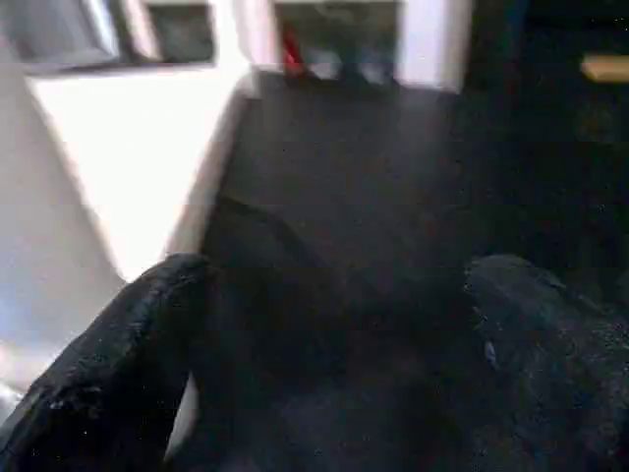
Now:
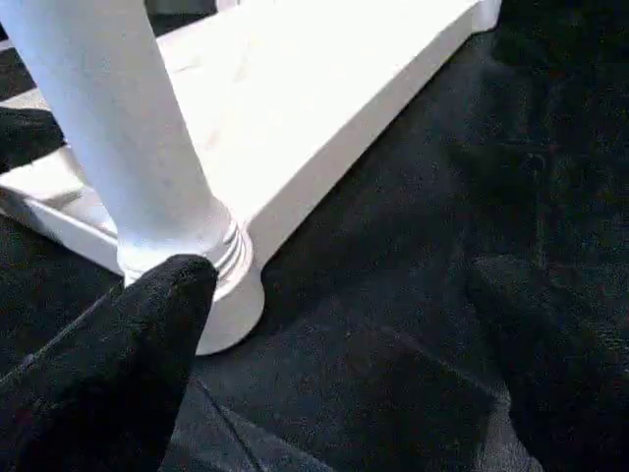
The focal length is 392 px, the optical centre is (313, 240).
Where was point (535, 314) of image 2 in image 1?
on the gripper
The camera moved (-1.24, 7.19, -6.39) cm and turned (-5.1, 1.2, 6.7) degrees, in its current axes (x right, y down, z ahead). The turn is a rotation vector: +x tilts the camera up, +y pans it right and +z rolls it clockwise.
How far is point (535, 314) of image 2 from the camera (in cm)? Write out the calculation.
In image 1: it moves with the camera, so can't triangulate
Estimated depth ~ 7.2 cm
